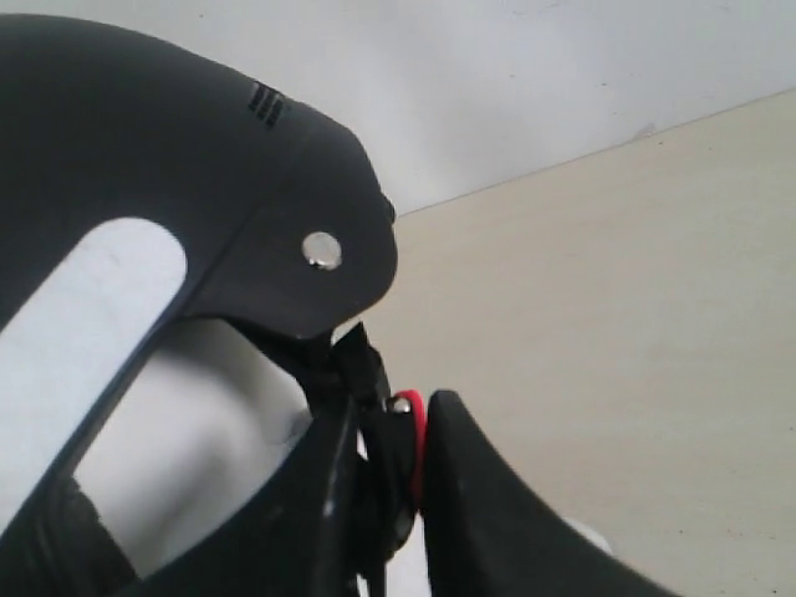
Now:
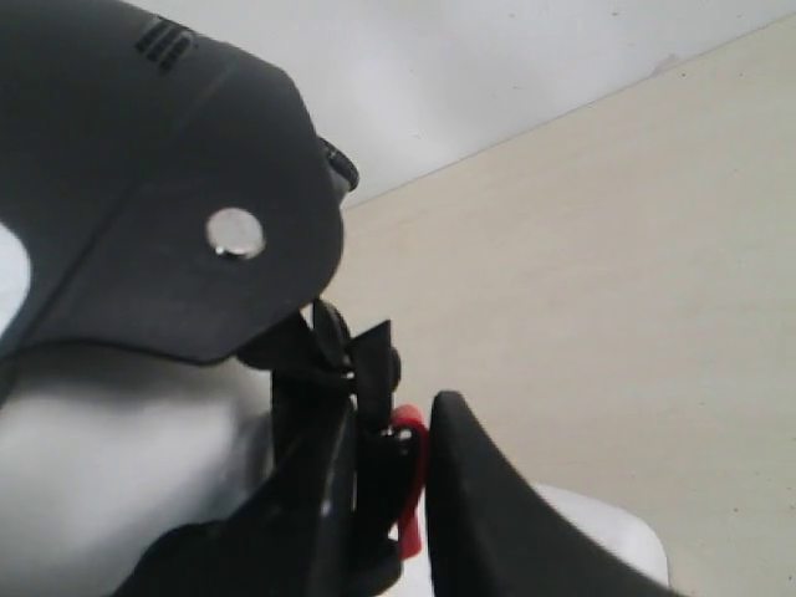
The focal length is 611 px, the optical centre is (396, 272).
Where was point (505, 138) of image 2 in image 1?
[497, 183]
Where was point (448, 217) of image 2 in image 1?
[438, 250]
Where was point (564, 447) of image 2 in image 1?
[534, 468]
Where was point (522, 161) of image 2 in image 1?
[511, 205]
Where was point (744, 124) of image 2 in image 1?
[710, 193]
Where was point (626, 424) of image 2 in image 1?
[590, 451]
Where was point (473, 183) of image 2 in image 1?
[464, 221]
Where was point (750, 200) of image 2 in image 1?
[711, 261]
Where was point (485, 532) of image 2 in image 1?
on the gripper
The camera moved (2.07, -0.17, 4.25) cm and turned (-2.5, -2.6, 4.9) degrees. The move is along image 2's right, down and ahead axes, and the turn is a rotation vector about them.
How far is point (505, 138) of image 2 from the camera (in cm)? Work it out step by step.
Match in image 1: (497, 183)
Lens distortion: small
Without the rotation = (497, 183) rotated by (2.5, 2.6, -4.9) degrees = (517, 145)
Shift in x = 517 - 505 = 12 px
Pixels from centre = 517 - 396 = 121 px
Depth = (focal length · move right - pixels from centre · move ahead) / shift = (611 · 2.07 - 121 · 4.25) / 12 = (1264.77 - 514.25) / 12 = 750.52 / 12 = 62.5 cm
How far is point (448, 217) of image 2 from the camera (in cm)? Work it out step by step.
Match in image 1: (438, 250)
Lens distortion: small
Without the rotation = (438, 250) rotated by (2.5, 2.6, -4.9) degrees = (463, 218)
Shift in x = 463 - 448 = 15 px
Pixels from centre = 463 - 396 = 67 px
Depth = (focal length · move right - pixels from centre · move ahead) / shift = (611 · 2.07 - 67 · 4.25) / 15 = (1264.77 - 284.75) / 15 = 980.02 / 15 = 65.3 cm
